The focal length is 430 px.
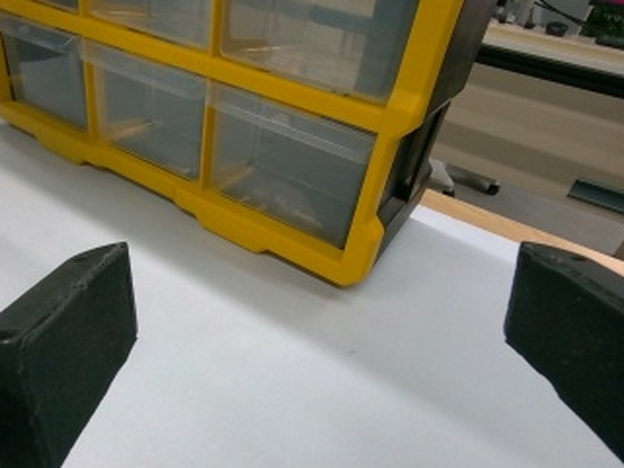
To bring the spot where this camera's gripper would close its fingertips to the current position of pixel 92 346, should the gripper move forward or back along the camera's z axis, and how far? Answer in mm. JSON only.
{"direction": "back", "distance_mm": 41}

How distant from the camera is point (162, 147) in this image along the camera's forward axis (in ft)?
1.06

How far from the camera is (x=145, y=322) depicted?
22.5cm

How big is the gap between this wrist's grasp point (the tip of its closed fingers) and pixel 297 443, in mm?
113

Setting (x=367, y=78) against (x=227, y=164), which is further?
(x=227, y=164)

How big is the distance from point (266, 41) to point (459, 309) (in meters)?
0.21

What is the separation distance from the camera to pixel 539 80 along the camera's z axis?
119.4cm

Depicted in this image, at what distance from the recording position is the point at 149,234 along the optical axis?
0.960ft

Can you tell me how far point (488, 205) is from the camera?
197.2cm

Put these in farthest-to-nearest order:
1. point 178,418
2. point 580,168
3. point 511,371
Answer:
point 580,168 → point 511,371 → point 178,418

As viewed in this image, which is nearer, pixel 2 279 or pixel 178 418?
pixel 178 418

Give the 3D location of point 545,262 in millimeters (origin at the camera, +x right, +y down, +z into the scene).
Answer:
(46, 6, 88)

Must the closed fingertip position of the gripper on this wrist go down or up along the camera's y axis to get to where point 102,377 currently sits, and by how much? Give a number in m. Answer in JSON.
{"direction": "down", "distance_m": 0.020}

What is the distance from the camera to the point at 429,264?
33.2 centimetres

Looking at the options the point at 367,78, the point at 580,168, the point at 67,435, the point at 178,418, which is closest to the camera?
the point at 67,435

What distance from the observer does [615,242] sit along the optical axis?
6.125 feet

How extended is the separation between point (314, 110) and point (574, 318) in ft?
0.61

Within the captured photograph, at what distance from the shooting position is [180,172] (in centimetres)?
32.2

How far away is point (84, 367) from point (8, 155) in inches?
14.50

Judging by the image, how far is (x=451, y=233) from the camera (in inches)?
14.98

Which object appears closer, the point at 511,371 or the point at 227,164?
the point at 511,371

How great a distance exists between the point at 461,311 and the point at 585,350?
219 millimetres

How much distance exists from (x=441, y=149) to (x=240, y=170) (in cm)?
121.2

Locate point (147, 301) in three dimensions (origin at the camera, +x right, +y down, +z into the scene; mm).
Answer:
(-95, 39, 239)

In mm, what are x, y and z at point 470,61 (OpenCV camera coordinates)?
(111, -121, 304)

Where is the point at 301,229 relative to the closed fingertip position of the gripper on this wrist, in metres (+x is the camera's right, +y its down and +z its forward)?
(-0.009, -0.010, 0.174)

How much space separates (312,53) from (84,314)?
0.21m
